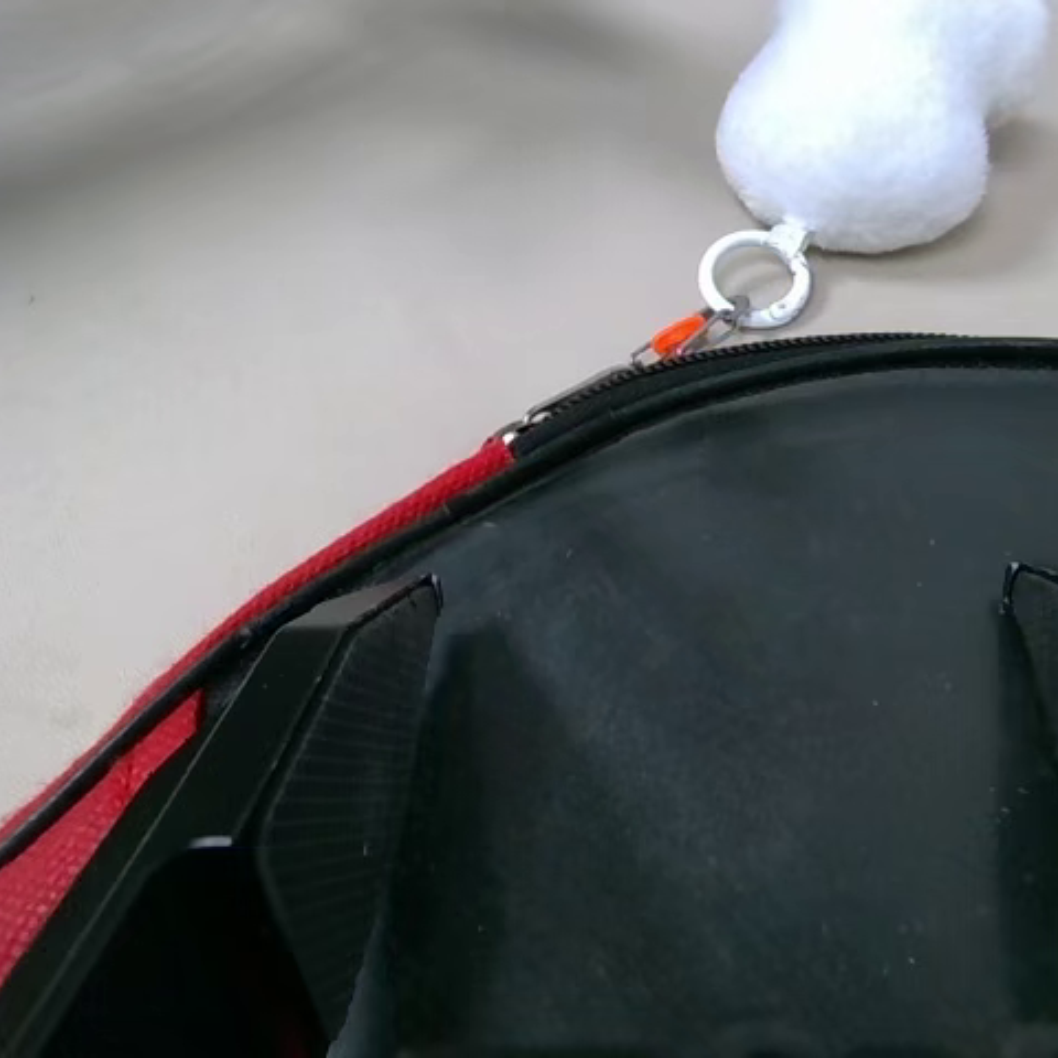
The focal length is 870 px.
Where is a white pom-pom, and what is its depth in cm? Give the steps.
Position in the image: (854, 126)
Endpoints: (719, 126), (986, 126)
Size in pixels = 986 - 719 = 267 px
Actual size: about 4.6 cm
Depth = focal length * actual size / size in pixels = 870 * 4.6 / 267 = 15.0 cm
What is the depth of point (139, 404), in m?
0.148
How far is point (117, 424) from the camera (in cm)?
14.5
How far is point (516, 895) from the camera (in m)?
0.087
